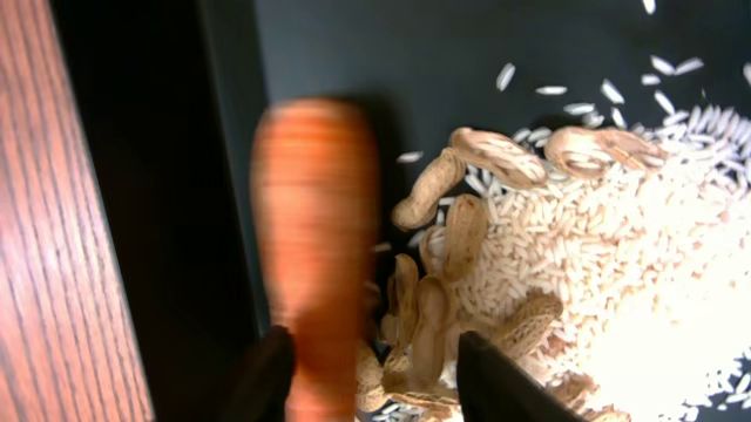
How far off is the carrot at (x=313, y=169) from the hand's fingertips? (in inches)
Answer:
1.8
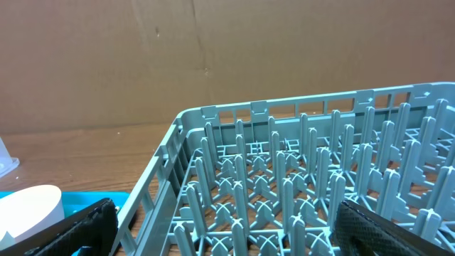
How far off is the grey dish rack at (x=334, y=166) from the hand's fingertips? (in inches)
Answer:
12.6
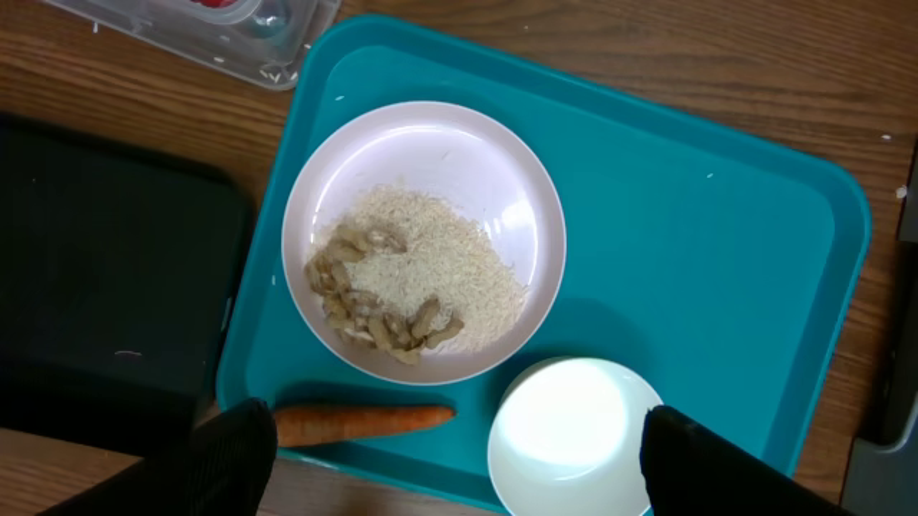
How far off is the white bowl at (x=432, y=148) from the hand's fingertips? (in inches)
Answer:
9.7
